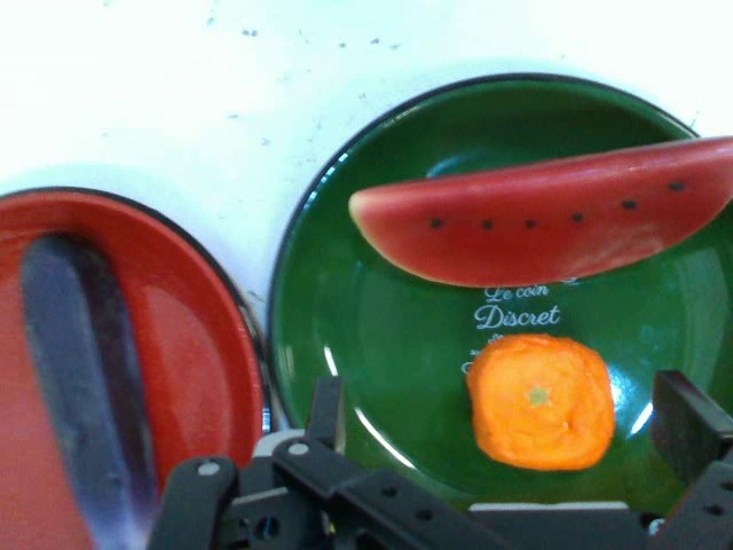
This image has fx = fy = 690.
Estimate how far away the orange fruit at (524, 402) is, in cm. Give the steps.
Actual span ≈ 5.6 cm
Edge pixels: (472, 402), (612, 402)
Span in the image = 612 - 472 = 140 px
Depth = focal length * actual span / span in the image = 690 * 5.6 / 140 = 27.6 cm
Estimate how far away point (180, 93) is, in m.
0.394
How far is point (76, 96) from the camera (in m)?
0.407
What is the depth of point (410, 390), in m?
0.336
